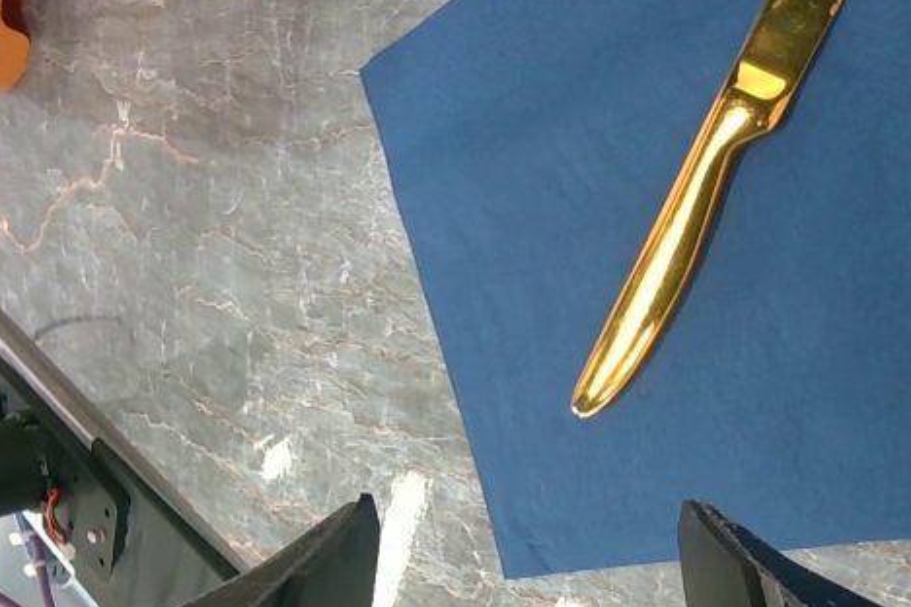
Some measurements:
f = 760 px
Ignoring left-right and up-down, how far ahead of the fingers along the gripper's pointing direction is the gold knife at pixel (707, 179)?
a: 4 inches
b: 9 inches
a
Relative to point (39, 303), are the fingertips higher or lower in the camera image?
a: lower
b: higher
a
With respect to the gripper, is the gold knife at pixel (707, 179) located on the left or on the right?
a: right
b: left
a
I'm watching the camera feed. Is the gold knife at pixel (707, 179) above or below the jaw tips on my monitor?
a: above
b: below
a
